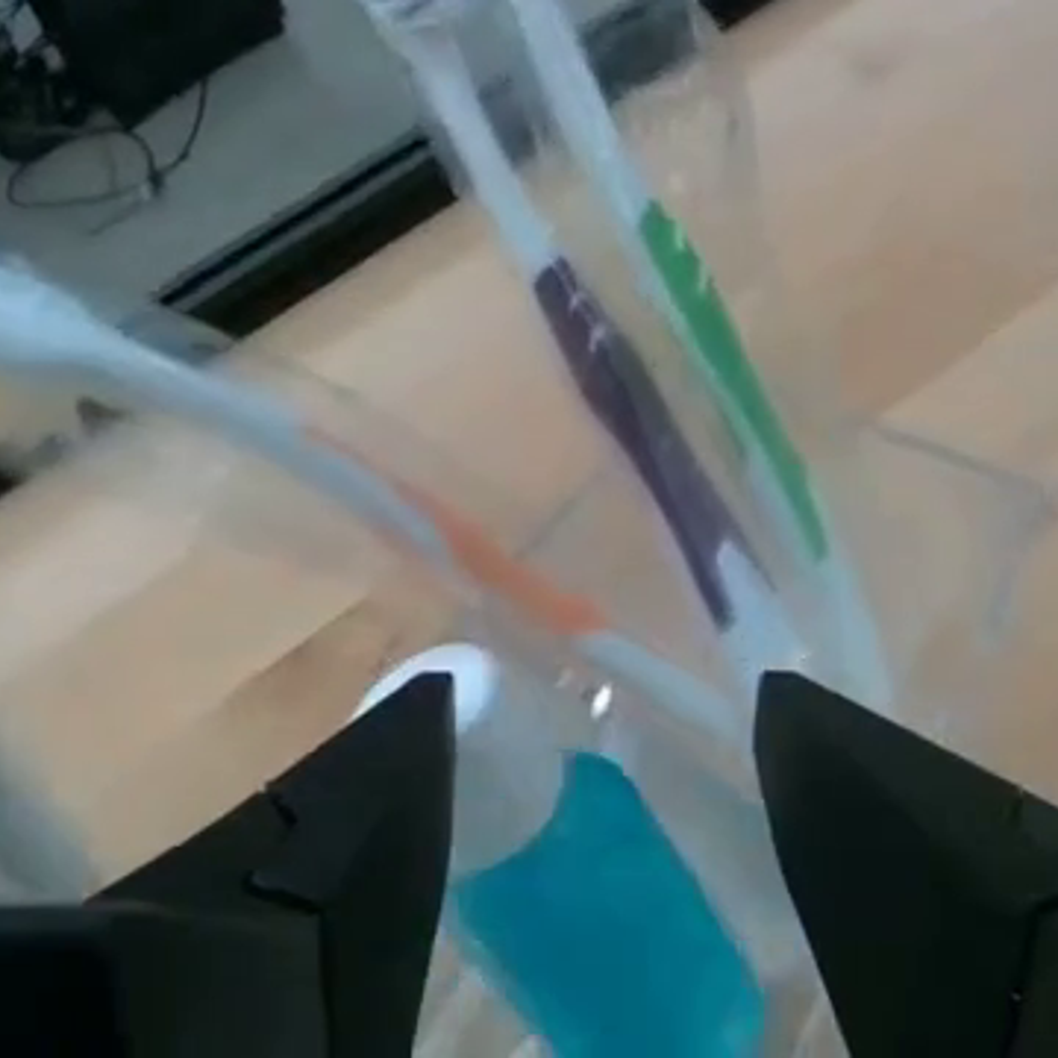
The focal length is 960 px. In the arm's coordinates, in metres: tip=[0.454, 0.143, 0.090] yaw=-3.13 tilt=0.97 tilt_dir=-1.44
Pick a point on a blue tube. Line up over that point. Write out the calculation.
Blue tube: at (592, 900)
Spot straight below the gripper: (614, 763)
Error right in the picture ≈ -0.004 m
Error up in the picture ≈ -0.016 m
Picture right, in the arm's axes = (cos(yaw), sin(yaw)) = (cos(-3.13), sin(-3.13)) = (-1.000, -0.012)
Picture up, in the arm's axes = (-sin(yaw), cos(yaw)) = (0.012, -1.000)
Move = error right × picture right + error up × picture up = -0.004 × (-1.000, -0.012) + (-0.016) × (0.012, -1.000) = (0.004, 0.016) m
Goal = tip + move = (0.454, 0.143) + (0.004, 0.016) = (0.458, 0.159) m
Distance to move = √(0.004² + 0.016²) = 0.016 m
Lined up already (within 0.02 m)? 0.016 < 0.02, so yes
